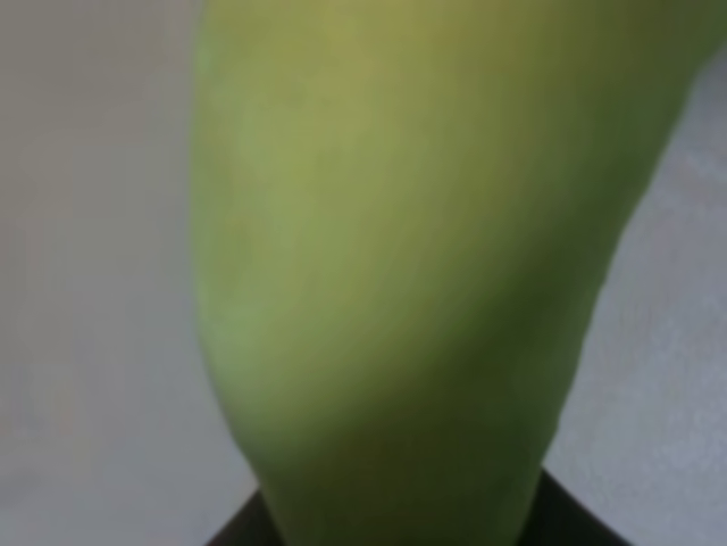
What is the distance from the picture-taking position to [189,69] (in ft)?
0.784

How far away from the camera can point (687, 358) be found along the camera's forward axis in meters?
0.271

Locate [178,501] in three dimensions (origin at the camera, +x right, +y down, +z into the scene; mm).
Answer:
(-81, 94, 293)

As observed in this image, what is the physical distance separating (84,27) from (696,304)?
0.792 feet

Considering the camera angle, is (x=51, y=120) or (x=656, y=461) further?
(x=656, y=461)

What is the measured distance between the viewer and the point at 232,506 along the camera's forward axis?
29.3 cm

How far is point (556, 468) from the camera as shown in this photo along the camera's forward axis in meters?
0.286

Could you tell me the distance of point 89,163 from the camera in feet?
0.817

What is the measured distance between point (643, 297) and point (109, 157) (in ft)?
0.668

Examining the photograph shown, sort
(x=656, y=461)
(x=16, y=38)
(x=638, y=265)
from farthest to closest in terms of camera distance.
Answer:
(x=656, y=461) → (x=638, y=265) → (x=16, y=38)

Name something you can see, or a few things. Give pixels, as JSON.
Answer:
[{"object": "banana", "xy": [409, 262]}]

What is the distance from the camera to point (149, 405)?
0.916 feet

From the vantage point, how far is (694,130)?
0.245 metres

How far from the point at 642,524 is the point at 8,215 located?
28.1 centimetres

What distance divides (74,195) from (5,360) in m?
0.075

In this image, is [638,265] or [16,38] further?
[638,265]

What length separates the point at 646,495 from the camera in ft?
0.949

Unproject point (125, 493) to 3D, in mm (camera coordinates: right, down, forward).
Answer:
(-103, 91, 292)
